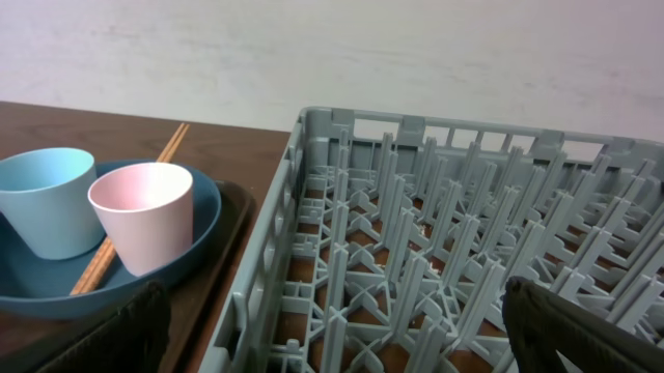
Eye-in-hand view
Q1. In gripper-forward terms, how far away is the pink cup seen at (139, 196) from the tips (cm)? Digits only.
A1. 20.0

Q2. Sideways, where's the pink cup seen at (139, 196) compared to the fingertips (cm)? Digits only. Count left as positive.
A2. 17.4

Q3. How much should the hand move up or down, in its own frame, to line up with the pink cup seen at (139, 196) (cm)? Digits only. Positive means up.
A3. -6.5

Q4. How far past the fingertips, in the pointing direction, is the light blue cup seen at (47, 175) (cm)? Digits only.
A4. 21.2

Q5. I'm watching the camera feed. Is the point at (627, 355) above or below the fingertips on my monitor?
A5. below

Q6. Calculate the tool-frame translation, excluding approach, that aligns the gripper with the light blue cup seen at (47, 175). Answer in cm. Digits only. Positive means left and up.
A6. [26.4, -5.0]

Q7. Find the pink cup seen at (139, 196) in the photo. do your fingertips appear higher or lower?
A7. lower

